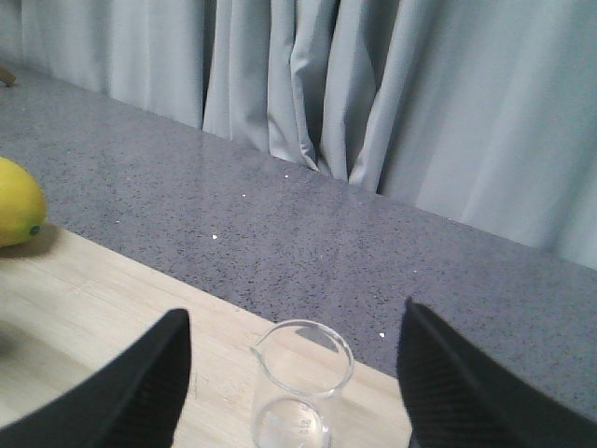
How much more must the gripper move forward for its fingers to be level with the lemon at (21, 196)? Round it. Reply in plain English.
Moving straight along its axis, the tool tip reaches the level of the lemon at (21, 196) after 9 inches.
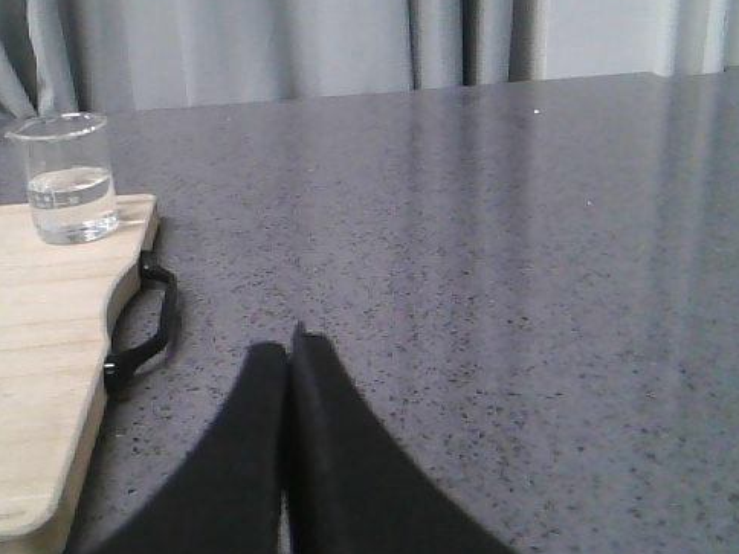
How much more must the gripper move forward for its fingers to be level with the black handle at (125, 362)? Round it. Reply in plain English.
Moving straight along its axis, the tool tip reaches the level of the black handle at (125, 362) after 6 inches.
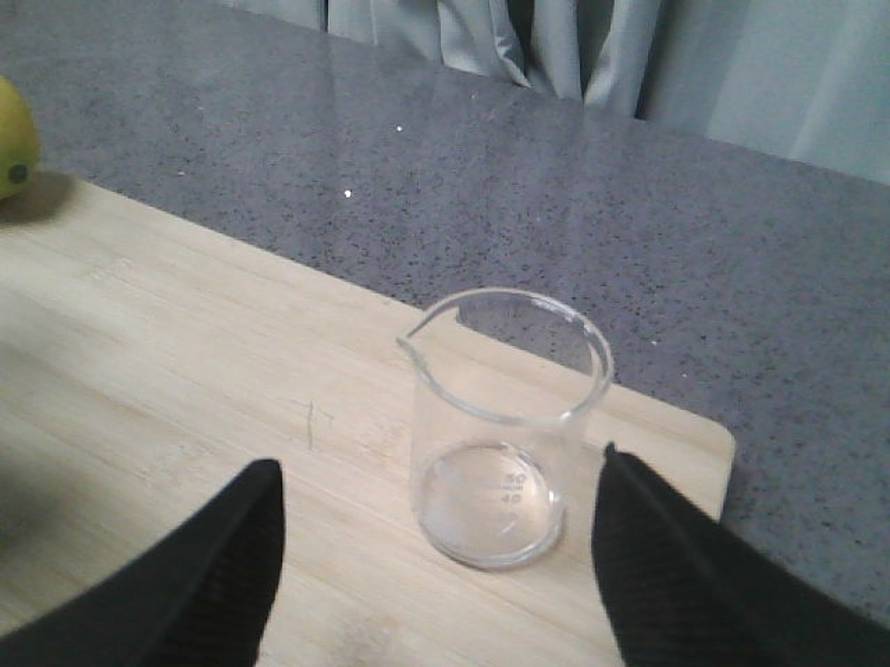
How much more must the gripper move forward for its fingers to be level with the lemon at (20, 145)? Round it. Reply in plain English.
Moving straight along its axis, the tool tip reaches the level of the lemon at (20, 145) after 8 inches.
